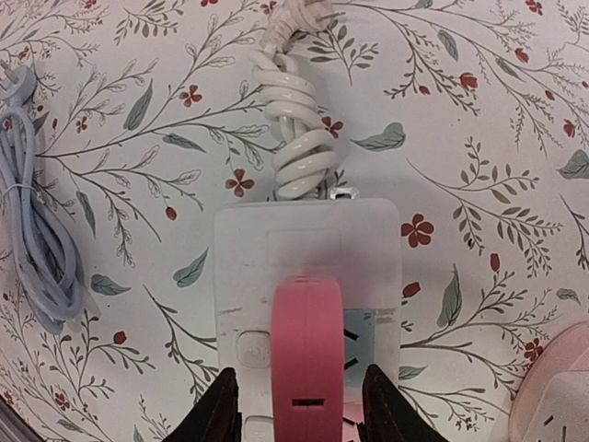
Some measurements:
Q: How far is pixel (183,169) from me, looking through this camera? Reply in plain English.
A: I'd estimate 16.3 cm.
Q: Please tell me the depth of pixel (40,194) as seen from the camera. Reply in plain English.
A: 17.0 cm from the camera.
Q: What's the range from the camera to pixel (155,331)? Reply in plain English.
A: Depth: 15.9 cm.
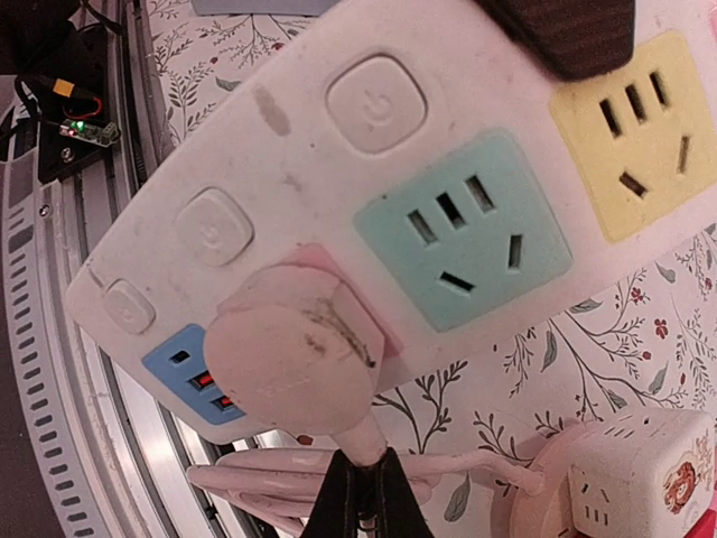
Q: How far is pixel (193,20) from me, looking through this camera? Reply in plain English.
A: I'd estimate 29.8 cm.
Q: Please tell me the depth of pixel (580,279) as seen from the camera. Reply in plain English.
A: 7.1 cm from the camera.
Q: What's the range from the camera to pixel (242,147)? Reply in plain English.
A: Depth: 6.7 cm.
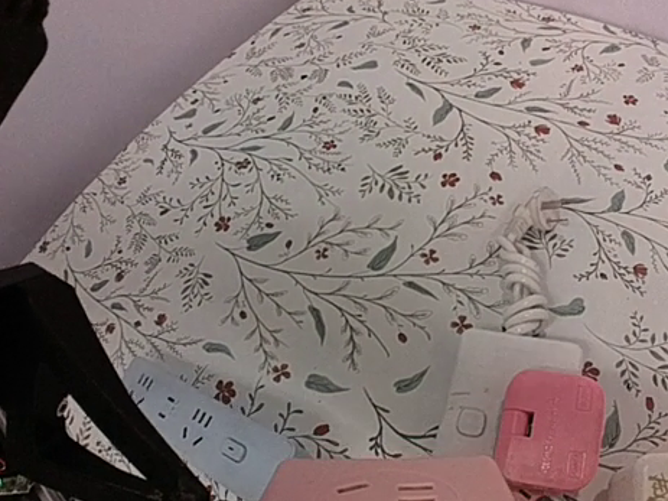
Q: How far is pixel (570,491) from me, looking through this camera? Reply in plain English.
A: I'd estimate 21.0 cm.
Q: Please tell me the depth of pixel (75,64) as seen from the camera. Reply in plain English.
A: 52.5 cm from the camera.
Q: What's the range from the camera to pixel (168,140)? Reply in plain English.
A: Depth: 55.8 cm.
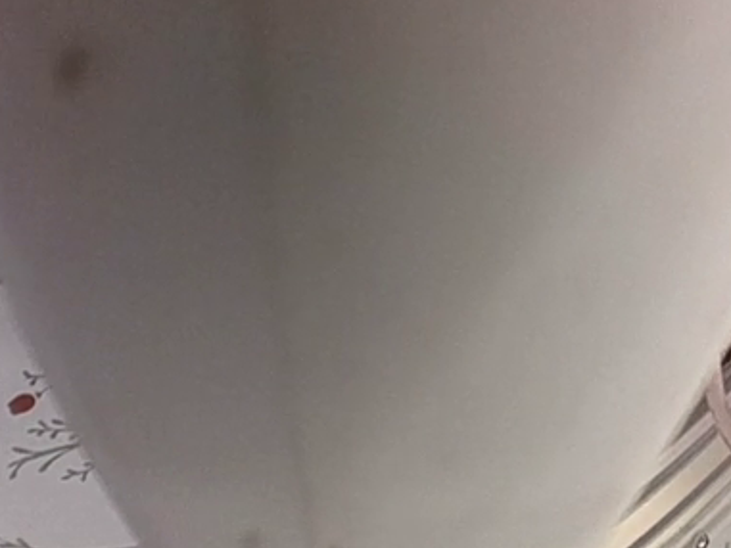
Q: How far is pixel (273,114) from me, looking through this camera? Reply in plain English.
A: I'd estimate 5.1 cm.
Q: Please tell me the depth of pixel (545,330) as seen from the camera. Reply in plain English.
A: 5.7 cm from the camera.
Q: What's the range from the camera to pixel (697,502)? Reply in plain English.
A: Depth: 31.8 cm.
